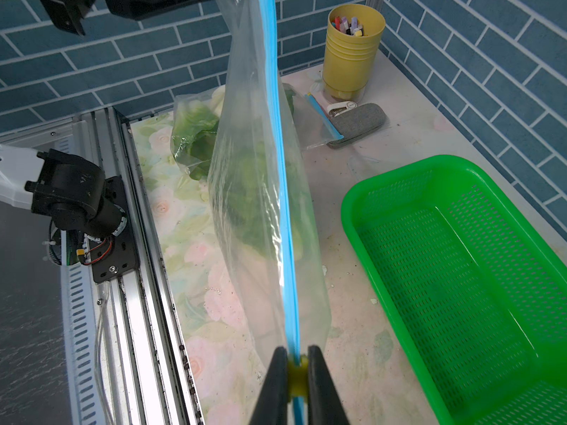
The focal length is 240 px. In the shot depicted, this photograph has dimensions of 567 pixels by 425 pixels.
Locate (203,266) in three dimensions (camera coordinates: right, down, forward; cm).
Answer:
(-14.2, 9.2, 43.0)

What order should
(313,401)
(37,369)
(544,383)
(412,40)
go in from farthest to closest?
(412,40)
(37,369)
(544,383)
(313,401)

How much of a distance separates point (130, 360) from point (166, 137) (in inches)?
16.59

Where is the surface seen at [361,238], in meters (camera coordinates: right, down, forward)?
(0.150, 0.047, 0.449)

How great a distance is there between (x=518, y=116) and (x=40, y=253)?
0.94 m

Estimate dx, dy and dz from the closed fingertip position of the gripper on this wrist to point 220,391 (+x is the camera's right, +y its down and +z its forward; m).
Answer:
(-0.095, 0.193, 0.254)

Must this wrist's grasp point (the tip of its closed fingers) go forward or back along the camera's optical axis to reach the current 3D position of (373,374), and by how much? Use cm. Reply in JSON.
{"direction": "forward", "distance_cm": 26.3}

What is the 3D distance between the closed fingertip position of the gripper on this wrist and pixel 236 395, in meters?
0.33

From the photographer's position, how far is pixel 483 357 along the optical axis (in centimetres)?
36.0

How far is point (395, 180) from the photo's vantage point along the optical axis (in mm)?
401

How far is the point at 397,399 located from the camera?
342mm

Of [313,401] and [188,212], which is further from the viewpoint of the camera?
[188,212]

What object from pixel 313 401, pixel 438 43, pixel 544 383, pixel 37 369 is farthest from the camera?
pixel 438 43

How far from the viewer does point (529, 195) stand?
0.48 meters

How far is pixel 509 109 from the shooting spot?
0.48 metres

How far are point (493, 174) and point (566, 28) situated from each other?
247 mm

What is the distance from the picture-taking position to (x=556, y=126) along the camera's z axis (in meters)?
0.42

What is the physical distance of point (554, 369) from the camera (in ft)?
1.06

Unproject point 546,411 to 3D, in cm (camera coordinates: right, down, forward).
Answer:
(34.0, 23.9, 28.7)

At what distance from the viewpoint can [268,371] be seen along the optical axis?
8.0 centimetres

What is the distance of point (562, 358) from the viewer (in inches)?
12.59

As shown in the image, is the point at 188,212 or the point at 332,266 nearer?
the point at 332,266

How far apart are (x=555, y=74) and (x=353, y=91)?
0.34 metres

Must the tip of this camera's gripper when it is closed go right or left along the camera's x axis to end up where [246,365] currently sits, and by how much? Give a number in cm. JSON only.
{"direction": "left", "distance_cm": 5.9}

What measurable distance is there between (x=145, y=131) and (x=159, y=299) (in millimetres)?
368

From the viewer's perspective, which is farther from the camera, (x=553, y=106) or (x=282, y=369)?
(x=553, y=106)

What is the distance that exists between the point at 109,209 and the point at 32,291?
0.18 m
